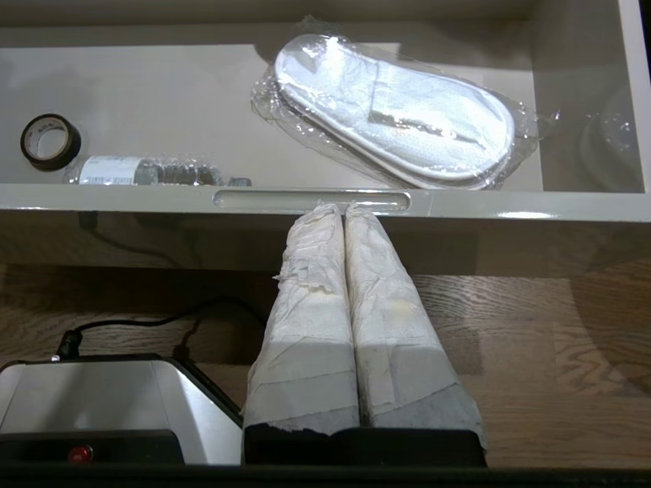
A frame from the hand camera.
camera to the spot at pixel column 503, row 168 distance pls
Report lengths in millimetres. Roughly 448 mm
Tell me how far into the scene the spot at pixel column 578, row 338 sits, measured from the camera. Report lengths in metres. Roughly 0.824 m
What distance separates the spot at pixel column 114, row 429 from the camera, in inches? Roughly 22.0 in
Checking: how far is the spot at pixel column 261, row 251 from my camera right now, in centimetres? Roughly 34.3 cm
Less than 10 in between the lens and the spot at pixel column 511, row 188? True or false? False
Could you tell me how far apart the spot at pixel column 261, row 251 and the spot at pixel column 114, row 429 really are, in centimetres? Roughly 39.2 cm
